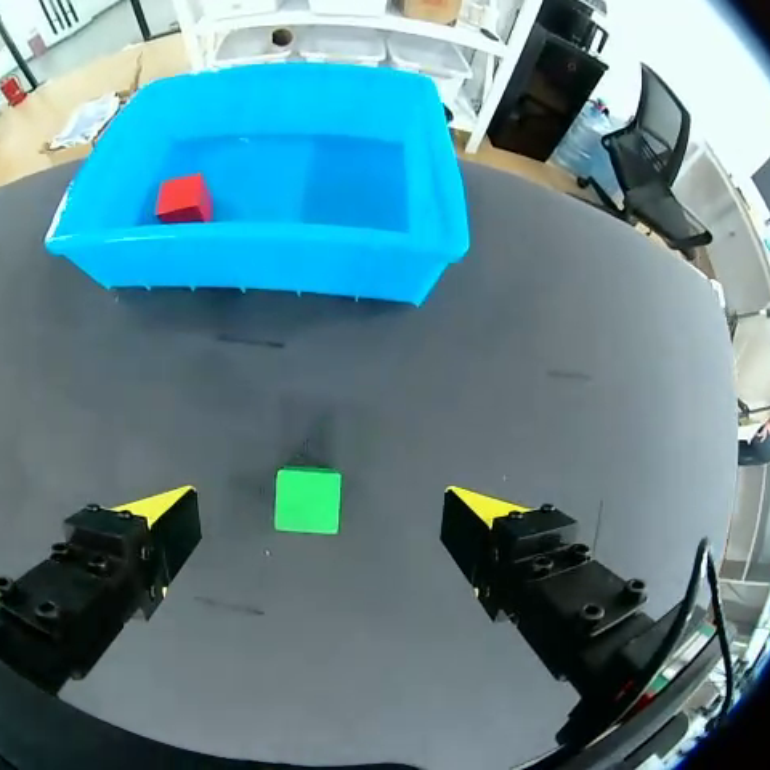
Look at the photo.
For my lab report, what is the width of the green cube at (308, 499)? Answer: About 0.030 m
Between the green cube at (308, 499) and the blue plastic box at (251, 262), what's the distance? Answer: About 0.118 m
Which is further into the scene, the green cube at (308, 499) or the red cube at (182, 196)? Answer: The red cube
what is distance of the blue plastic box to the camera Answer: About 0.160 m
